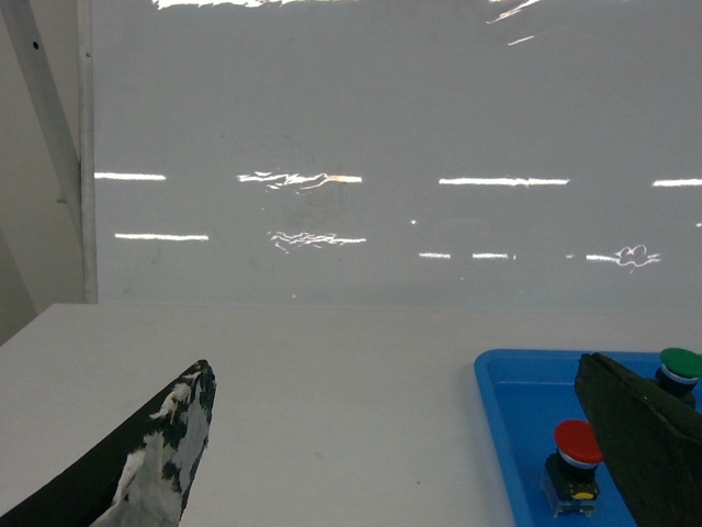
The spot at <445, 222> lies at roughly 62.7 cm from the camera.
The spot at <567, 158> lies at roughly 60.9 cm from the camera.
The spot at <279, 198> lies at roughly 62.8 cm from the camera.
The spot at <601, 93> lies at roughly 59.1 cm from the camera.
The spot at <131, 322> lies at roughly 61.0 cm from the camera.
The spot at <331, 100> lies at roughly 60.0 cm from the camera.
